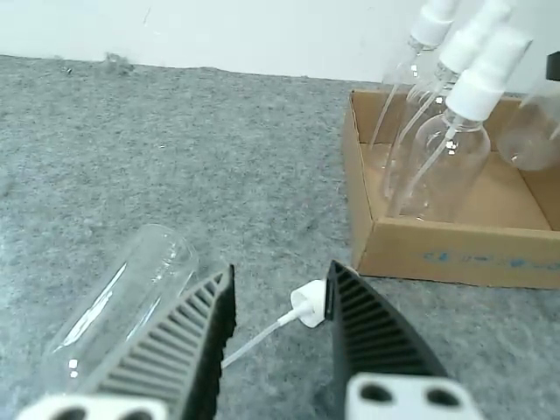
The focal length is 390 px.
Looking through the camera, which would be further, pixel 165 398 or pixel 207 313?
pixel 207 313

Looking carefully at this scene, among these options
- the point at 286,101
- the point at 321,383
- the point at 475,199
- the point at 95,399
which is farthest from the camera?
the point at 286,101

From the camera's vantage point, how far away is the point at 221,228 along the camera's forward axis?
29.5 cm

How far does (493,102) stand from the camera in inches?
7.78

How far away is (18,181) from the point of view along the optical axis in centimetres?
32.4

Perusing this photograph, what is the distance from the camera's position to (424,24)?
25.9 cm

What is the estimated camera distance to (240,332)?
237mm

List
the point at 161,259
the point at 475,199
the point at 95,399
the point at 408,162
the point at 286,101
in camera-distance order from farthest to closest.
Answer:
1. the point at 286,101
2. the point at 475,199
3. the point at 161,259
4. the point at 408,162
5. the point at 95,399

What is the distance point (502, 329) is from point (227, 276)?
8.00 inches

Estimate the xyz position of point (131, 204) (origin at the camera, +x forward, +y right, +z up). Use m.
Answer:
(0.309, -0.115, 0.006)

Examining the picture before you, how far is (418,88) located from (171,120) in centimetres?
23.4

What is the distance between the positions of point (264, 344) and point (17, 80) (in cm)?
40.9

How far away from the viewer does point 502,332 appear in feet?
0.795

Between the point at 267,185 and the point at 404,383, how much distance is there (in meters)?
0.263

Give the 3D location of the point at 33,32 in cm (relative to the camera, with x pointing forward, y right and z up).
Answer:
(45.2, -28.1, 20.6)

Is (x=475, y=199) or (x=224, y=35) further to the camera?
(x=224, y=35)

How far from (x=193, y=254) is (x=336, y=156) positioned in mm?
162

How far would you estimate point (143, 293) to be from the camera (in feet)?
0.829

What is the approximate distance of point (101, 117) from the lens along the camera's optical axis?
1.280 feet

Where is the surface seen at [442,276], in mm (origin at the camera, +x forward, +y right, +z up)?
(258, 107, -42)

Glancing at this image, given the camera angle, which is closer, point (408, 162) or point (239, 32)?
point (408, 162)

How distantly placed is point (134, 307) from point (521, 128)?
347 millimetres

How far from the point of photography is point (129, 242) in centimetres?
28.3
